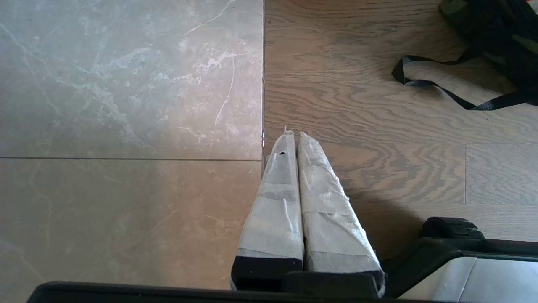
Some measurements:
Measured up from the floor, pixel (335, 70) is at 0.00 m.
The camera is 0.59 m above the floor.
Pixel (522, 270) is 0.25 m above the floor.
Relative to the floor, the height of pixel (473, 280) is 0.25 m.
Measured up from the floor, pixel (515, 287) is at 0.25 m.
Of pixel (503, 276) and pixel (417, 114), pixel (417, 114) is lower.
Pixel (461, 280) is 0.25 m above the floor.
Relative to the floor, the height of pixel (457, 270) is 0.25 m.
